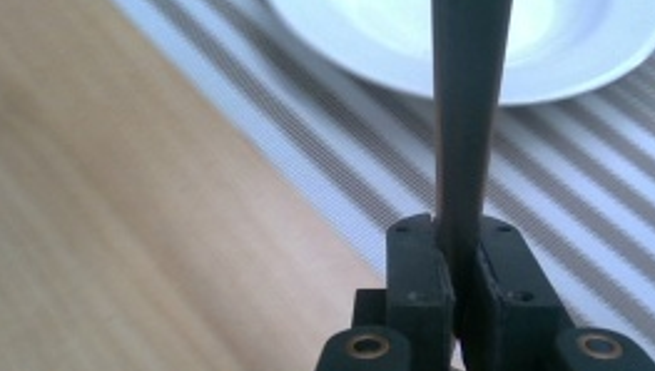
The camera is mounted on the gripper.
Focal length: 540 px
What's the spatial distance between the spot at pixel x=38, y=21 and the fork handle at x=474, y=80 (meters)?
0.308 meters.

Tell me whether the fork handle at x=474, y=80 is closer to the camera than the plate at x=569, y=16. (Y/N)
Y.

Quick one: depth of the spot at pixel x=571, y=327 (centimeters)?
7.3 centimeters.

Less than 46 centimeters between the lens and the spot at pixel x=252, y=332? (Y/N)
Y.

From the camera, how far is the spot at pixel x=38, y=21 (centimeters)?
31.2 centimeters.

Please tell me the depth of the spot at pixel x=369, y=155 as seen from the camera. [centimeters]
25.1 centimeters.

